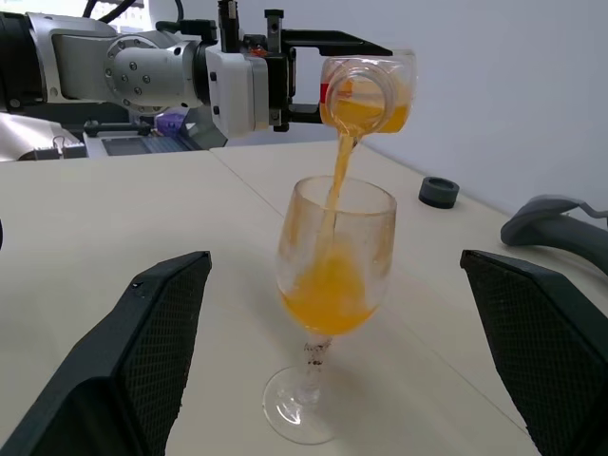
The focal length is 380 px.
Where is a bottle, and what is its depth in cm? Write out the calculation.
Position in the image: (366, 90)
Endpoints: (320, 99), (413, 90)
Size in pixels = sqrt((413 - 320)^2 + (99 - 90)^2) = 93 px
Physical size ≈ 5.9 cm
Distance = focal length * physical size / size in pixels = 380 * 5.9 / 93 = 24.1 cm
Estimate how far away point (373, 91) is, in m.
0.225
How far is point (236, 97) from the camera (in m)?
0.232
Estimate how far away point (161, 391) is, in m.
0.069
